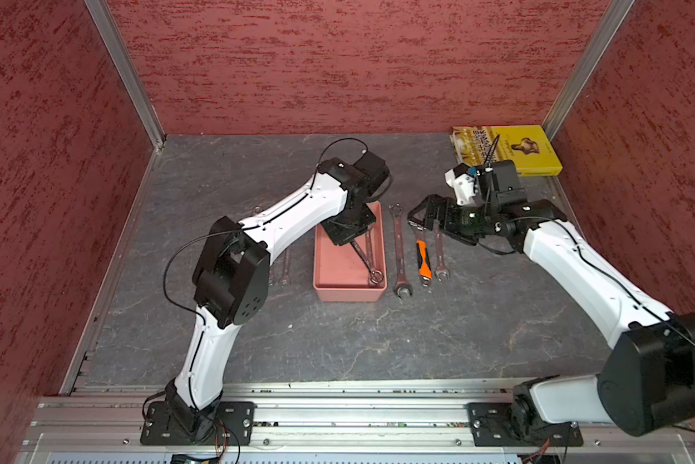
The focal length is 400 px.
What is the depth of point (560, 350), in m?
0.85
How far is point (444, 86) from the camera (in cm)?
112.5
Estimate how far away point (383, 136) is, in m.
1.24
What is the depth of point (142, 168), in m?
1.20
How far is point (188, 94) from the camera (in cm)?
115.4
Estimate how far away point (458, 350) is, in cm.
84.7
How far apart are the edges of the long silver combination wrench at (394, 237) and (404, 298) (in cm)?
15.3
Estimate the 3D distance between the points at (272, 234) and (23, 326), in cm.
54.4
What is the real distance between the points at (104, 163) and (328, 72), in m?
0.61
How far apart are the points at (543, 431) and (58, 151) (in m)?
1.05
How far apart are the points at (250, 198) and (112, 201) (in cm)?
34.3
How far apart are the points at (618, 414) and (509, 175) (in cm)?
34.4
